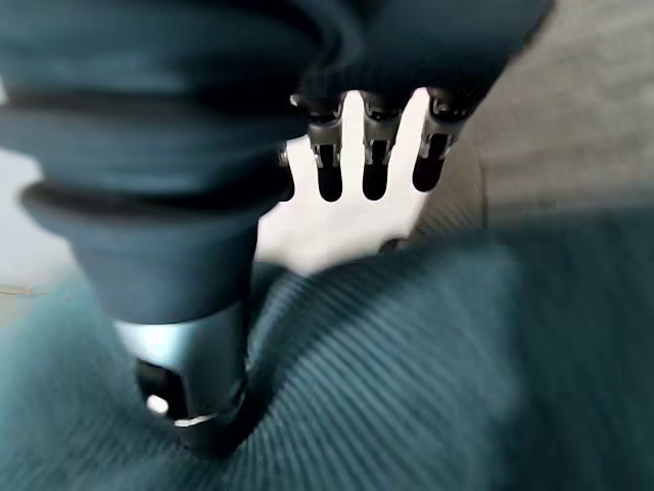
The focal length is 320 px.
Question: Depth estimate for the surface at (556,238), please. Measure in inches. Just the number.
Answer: 3.1

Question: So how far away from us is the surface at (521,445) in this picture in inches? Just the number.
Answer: 2.4

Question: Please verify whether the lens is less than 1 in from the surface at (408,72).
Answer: No

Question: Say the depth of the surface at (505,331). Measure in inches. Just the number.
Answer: 2.9

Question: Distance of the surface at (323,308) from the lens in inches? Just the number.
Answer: 3.5

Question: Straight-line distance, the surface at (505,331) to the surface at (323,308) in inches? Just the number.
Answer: 1.7

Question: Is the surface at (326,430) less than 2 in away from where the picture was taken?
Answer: No

